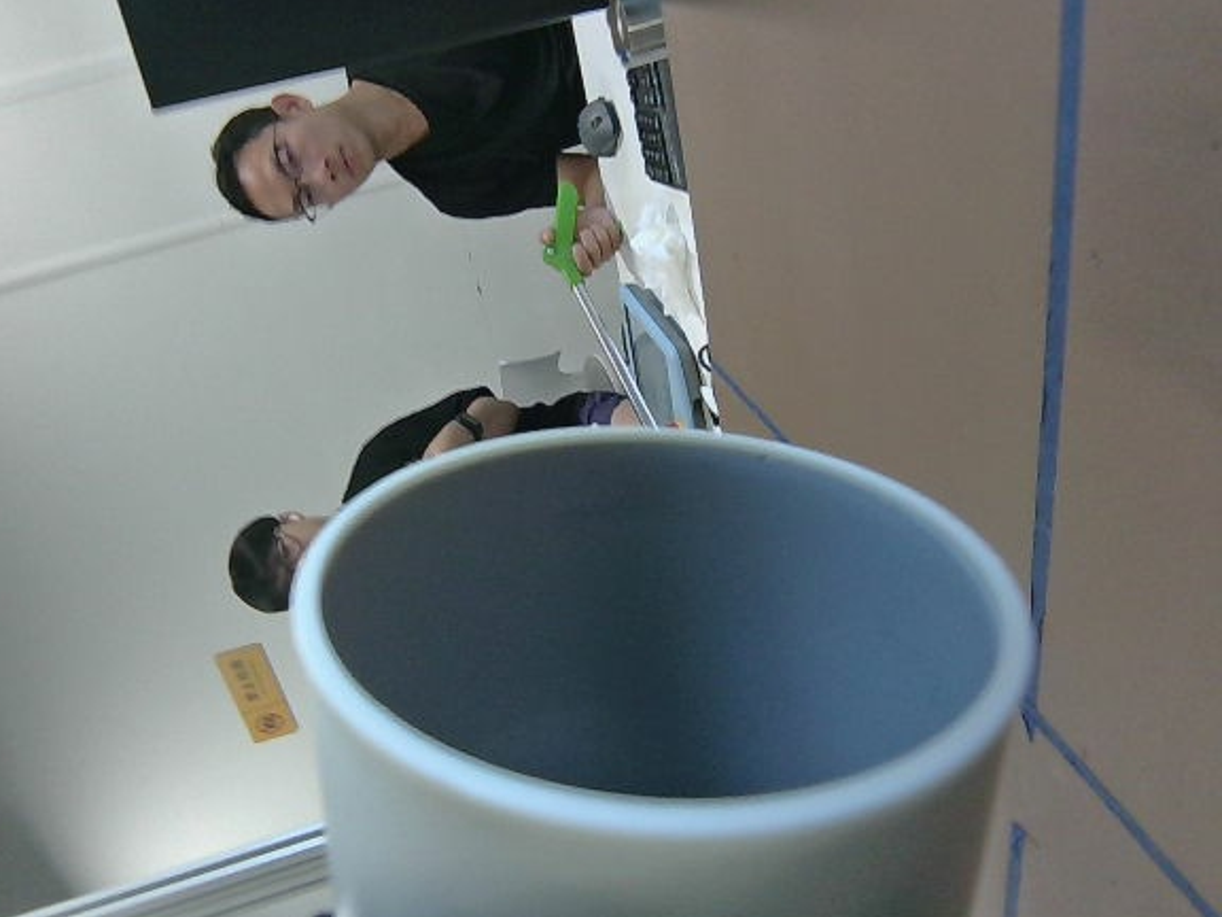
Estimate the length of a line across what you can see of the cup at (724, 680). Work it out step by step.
Physical size ≈ 8.4 cm
Edge pixels: (310, 680), (1027, 680)
Size in the image = 1027 - 310 = 717 px
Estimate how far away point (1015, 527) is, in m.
0.44
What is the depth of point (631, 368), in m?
1.46
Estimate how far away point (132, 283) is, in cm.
257.9
